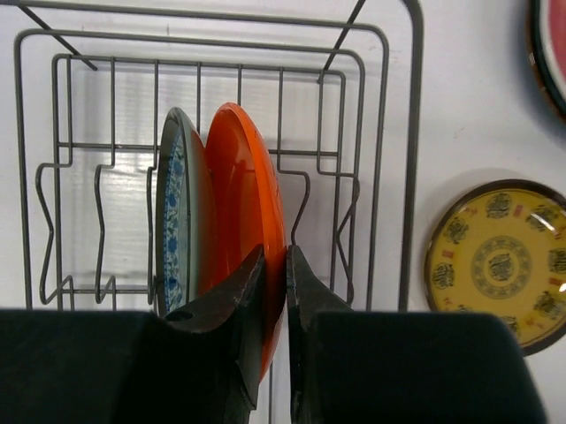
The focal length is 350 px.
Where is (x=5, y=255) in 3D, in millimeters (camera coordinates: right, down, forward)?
(-221, 36, 266)

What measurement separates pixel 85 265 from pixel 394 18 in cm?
32.0

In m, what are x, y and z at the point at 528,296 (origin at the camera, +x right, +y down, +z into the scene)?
(0.209, 0.076, 0.301)

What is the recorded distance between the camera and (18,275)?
10.52 inches

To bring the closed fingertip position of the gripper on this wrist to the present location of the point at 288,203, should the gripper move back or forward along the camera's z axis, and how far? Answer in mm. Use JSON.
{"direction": "forward", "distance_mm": 133}

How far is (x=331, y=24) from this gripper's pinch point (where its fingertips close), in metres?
0.146

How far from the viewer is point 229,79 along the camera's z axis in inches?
10.82

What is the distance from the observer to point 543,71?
0.256 meters

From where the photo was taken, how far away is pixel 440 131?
0.954 ft

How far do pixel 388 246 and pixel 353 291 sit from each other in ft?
0.158

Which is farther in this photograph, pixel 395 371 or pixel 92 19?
pixel 92 19

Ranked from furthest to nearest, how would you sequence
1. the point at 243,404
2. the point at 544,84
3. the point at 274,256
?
the point at 544,84
the point at 274,256
the point at 243,404

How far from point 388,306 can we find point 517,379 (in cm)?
28.0

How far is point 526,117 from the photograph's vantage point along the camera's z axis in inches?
11.69

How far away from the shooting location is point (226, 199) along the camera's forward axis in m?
0.201

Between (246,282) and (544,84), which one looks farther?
(544,84)

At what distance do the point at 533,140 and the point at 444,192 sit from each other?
0.305ft

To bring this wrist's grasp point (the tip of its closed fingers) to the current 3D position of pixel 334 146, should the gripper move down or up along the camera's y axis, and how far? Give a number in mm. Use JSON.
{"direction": "up", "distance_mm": 71}

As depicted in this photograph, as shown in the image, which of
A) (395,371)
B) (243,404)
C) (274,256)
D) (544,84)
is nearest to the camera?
(395,371)

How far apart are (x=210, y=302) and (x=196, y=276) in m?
0.059

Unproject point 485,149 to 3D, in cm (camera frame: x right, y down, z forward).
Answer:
(16.7, -5.1, 29.5)

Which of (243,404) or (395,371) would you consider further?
(243,404)

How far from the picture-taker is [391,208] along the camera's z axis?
0.290 m

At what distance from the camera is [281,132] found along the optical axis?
280 millimetres

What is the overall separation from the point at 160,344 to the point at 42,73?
305mm

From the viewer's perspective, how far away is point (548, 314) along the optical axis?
0.303 m

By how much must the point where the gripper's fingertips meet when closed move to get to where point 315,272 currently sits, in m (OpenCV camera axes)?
(0.026, 0.033, 0.138)
